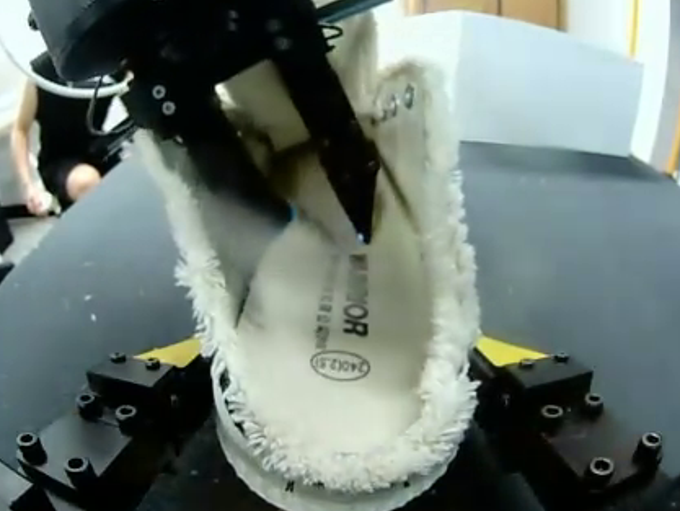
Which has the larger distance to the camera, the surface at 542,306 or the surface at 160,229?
the surface at 160,229
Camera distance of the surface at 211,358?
3.9 inches
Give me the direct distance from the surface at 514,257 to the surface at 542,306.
1.6 inches
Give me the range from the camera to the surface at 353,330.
4.3 inches
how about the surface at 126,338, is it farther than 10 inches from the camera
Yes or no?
no
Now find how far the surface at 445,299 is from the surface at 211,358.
2.8 inches
